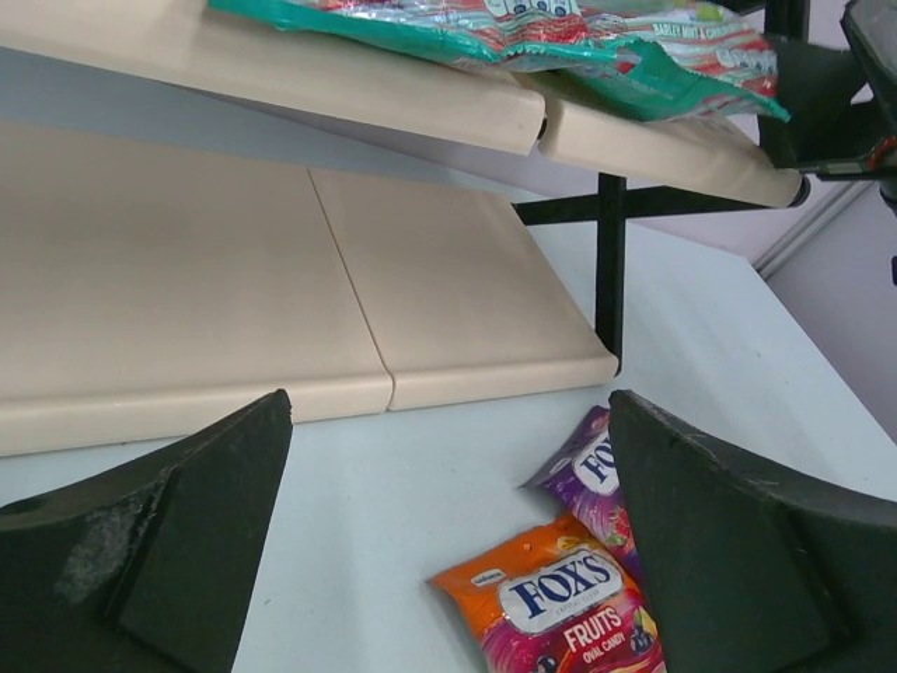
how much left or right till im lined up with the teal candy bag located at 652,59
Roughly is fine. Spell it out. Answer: eight centimetres to the right
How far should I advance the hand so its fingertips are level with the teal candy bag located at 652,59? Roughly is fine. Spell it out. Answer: fifteen centimetres
